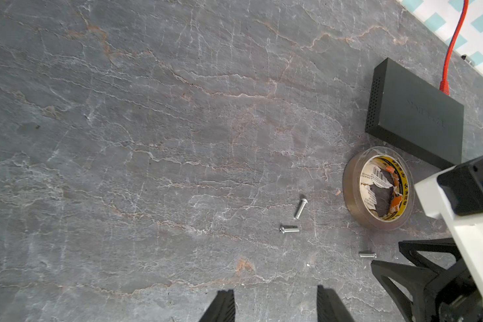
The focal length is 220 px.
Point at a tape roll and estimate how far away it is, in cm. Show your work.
Pixel: (366, 178)
Edge pixels: (376, 147), (381, 229)
Size in the image = sqrt((381 - 376)^2 + (229 - 147)^2) = 82 px
Actual size: about 9.7 cm
Distance = focal length * actual size / size in the image = 220 * 9.7 / 82 = 26.0 cm
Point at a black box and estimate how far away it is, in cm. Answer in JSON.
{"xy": [414, 117], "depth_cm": 30.5}
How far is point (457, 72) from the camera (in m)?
0.399
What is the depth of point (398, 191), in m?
0.297
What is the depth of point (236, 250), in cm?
22.4
